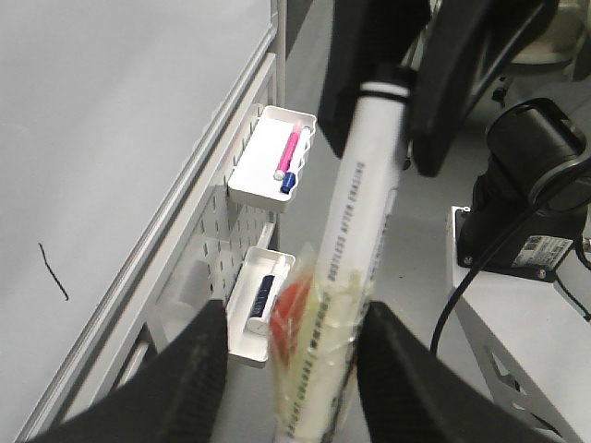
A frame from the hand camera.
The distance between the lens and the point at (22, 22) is 20.8 cm.
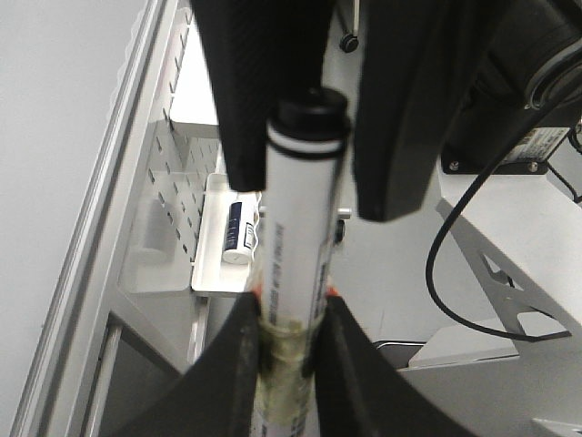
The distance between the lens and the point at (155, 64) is 43.2 cm.
